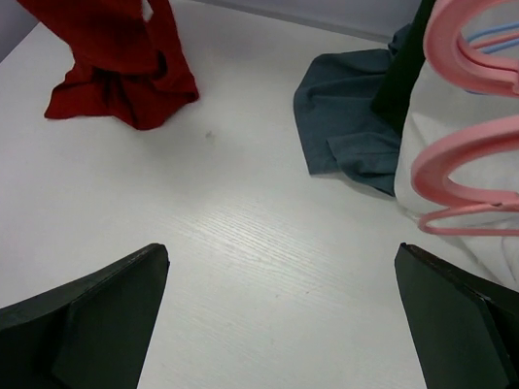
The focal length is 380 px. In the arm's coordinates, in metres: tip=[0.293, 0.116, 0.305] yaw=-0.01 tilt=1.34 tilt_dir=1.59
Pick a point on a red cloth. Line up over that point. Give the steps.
Red cloth: at (76, 1)
Where the gripper would land: (319, 345)
Gap right in the image ≈ -0.238 m
Gap up in the image ≈ 0.329 m
Image right, in the arm's axes = (cos(yaw), sin(yaw)) = (cos(-0.01), sin(-0.01)) = (1.000, -0.010)
Image up, in the arm's axes = (-sin(yaw), cos(yaw)) = (0.010, 1.000)
Move = gap right × image right + gap up × image up = -0.238 × (1.000, -0.010) + 0.329 × (0.010, 1.000) = (-0.235, 0.331) m
New position = tip + move = (0.293, 0.116) + (-0.235, 0.331) = (0.058, 0.447) m
Length of the move = √((-0.235)² + 0.331²) = 0.406 m
Lined up to begin with (within 0.02 m)? 0.406 ≥ 0.02, so no
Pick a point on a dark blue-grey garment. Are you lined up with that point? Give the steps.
Dark blue-grey garment: at (346, 139)
Where the gripper would land: (319, 345)
Gap right in the image ≈ 0.048 m
Gap up in the image ≈ 0.252 m
Image right, in the arm's axes = (cos(yaw), sin(yaw)) = (cos(-0.01), sin(-0.01)) = (1.000, -0.010)
Image up, in the arm's axes = (-sin(yaw), cos(yaw)) = (0.010, 1.000)
Move = gap right × image right + gap up × image up = 0.048 × (1.000, -0.010) + 0.252 × (0.010, 1.000) = (0.051, 0.252) m
New position = tip + move = (0.293, 0.116) + (0.051, 0.252) = (0.344, 0.368) m
Length of the move = √(0.051² + 0.252²) = 0.257 m
Lined up (within 0.02 m)? 0.257 ≥ 0.02, so no
